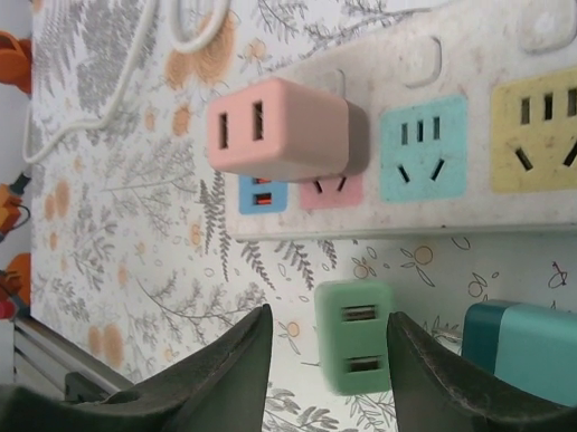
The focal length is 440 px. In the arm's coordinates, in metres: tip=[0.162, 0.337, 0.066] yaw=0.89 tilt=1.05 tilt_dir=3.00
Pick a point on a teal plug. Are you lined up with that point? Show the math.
Teal plug: at (352, 310)
Spot straight below the gripper: (367, 314)
Offset right in the image ≈ -0.005 m
Offset up in the image ≈ 0.001 m
Image right, in the arm's axes = (cos(yaw), sin(yaw)) = (cos(0.89), sin(0.89)) = (0.629, 0.777)
Image up, in the arm's axes = (-sin(yaw), cos(yaw)) = (-0.777, 0.629)
Move = offset right × image right + offset up × image up = -0.005 × (0.629, 0.777) + 0.001 × (-0.777, 0.629) = (-0.004, -0.003) m
New position = tip + move = (0.162, 0.337) + (-0.004, -0.003) = (0.158, 0.334) m
Distance to move = √((-0.004)² + (-0.003)²) = 0.005 m
Lined up (within 0.02 m)? 0.005 < 0.02, so yes
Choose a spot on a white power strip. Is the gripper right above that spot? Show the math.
White power strip: at (554, 127)
Spot straight below the gripper: (367, 314)
Offset right in the image ≈ 0.063 m
Offset up in the image ≈ 0.059 m
Image right, in the arm's axes = (cos(yaw), sin(yaw)) = (cos(0.89), sin(0.89)) = (0.629, 0.777)
Image up, in the arm's axes = (-sin(yaw), cos(yaw)) = (-0.777, 0.629)
Move = offset right × image right + offset up × image up = 0.063 × (0.629, 0.777) + 0.059 × (-0.777, 0.629) = (-0.006, 0.086) m
New position = tip + move = (0.162, 0.337) + (-0.006, 0.086) = (0.156, 0.423) m
Distance to move = √((-0.006)² + 0.086²) = 0.086 m
Lined up (within 0.02 m)? 0.086 ≥ 0.02, so no
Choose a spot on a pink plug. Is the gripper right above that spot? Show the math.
Pink plug: at (278, 130)
Spot straight below the gripper: (367, 314)
Offset right in the image ≈ -0.001 m
Offset up in the image ≈ 0.061 m
Image right, in the arm's axes = (cos(yaw), sin(yaw)) = (cos(0.89), sin(0.89)) = (0.629, 0.777)
Image up, in the arm's axes = (-sin(yaw), cos(yaw)) = (-0.777, 0.629)
Move = offset right × image right + offset up × image up = -0.001 × (0.629, 0.777) + 0.061 × (-0.777, 0.629) = (-0.048, 0.038) m
New position = tip + move = (0.162, 0.337) + (-0.048, 0.038) = (0.114, 0.375) m
Distance to move = √((-0.048)² + 0.038²) = 0.061 m
Lined up (within 0.02 m)? 0.061 ≥ 0.02, so no
